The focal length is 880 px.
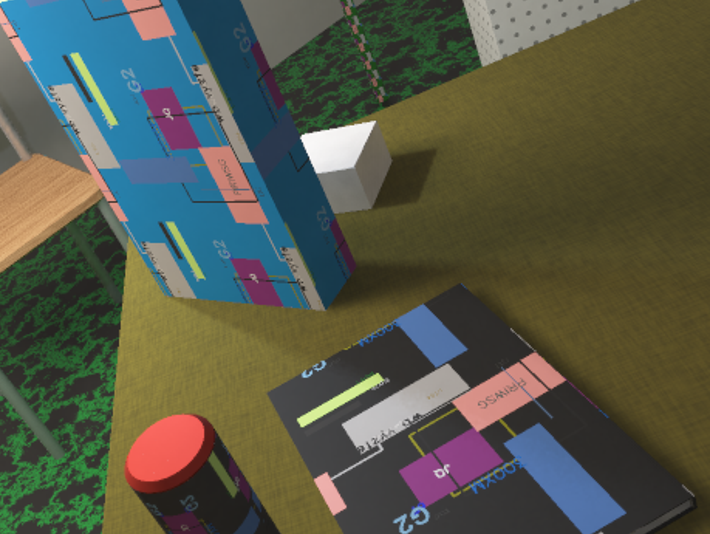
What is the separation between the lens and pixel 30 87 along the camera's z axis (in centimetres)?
263.8

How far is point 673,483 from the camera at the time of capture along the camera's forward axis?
19.12 inches

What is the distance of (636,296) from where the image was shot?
621mm

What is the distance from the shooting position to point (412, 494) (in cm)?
53.5

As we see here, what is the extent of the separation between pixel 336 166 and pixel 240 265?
142mm

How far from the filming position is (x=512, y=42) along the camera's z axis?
1.74 m

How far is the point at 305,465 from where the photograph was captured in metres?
0.60

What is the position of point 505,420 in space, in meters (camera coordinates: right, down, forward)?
(0.093, 0.095, 0.558)

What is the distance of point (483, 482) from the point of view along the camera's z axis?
20.70 inches

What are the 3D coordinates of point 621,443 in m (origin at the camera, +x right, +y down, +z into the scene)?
(0.150, 0.101, 0.516)

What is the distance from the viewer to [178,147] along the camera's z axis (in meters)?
0.67

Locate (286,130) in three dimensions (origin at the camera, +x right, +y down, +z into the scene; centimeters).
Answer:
(-5.3, -10.5, 67.2)

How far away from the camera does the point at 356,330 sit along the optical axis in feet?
2.28

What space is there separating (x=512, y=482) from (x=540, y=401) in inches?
2.47
